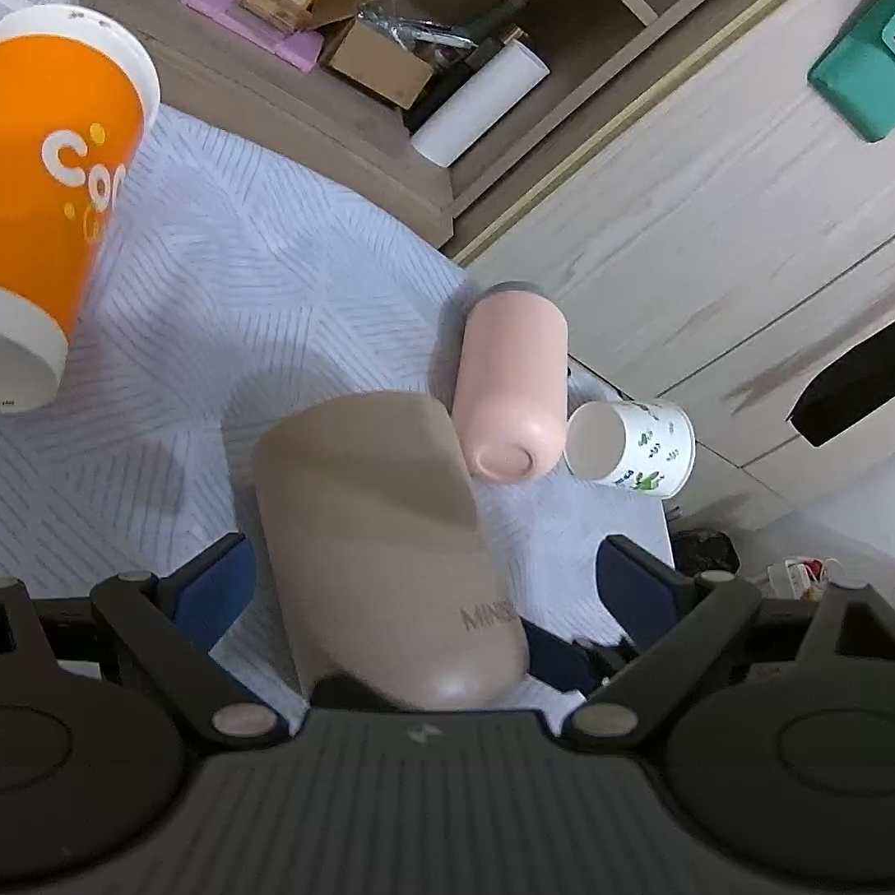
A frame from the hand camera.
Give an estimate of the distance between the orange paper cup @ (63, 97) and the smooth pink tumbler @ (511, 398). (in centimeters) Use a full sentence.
Measured in 3D, the distance from the orange paper cup @ (63, 97) to the smooth pink tumbler @ (511, 398) is 22.7 cm.

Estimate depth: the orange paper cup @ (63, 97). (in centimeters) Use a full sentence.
The orange paper cup @ (63, 97) is at a depth of 15.6 cm.

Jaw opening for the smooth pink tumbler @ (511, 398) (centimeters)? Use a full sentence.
A grasp on the smooth pink tumbler @ (511, 398) requires a jaw opening of about 5.6 cm.

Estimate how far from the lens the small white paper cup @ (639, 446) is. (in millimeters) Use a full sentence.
Seen from the camera, the small white paper cup @ (639, 446) lies at a depth of 363 mm.

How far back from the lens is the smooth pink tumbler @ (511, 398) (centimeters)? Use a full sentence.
The distance from the camera to the smooth pink tumbler @ (511, 398) is 28.7 cm.

